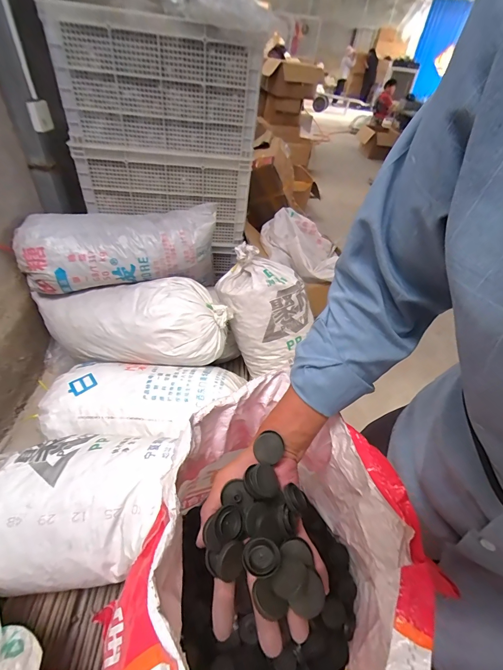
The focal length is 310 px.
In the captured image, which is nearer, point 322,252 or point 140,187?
point 140,187

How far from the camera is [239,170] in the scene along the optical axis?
54.13 inches

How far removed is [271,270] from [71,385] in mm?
840

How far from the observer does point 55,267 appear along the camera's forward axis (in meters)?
1.179

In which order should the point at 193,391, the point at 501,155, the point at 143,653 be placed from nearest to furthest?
the point at 501,155 < the point at 143,653 < the point at 193,391

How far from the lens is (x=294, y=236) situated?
1557 mm

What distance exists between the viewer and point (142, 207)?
1.457 meters

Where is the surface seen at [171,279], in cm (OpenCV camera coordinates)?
(-31.3, -21.5, 120.4)

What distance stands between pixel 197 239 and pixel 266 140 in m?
1.113

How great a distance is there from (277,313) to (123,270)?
62.4 centimetres

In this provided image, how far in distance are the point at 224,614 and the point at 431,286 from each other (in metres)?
0.354

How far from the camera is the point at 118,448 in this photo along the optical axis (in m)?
0.838

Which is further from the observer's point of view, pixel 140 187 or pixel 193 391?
pixel 140 187

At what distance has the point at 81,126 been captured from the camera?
4.227 ft

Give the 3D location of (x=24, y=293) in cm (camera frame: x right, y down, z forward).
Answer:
(-95.5, -17.7, 130.4)

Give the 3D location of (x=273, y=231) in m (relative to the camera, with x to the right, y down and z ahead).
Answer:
(0.117, -0.540, 1.607)

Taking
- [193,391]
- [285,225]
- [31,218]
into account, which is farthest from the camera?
[285,225]

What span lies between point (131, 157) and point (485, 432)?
60.71 inches

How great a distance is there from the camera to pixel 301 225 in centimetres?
164.4

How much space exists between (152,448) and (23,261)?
899 mm

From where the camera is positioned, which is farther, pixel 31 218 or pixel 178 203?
pixel 178 203

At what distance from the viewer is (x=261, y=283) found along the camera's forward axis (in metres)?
1.166

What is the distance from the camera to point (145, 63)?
3.754 feet
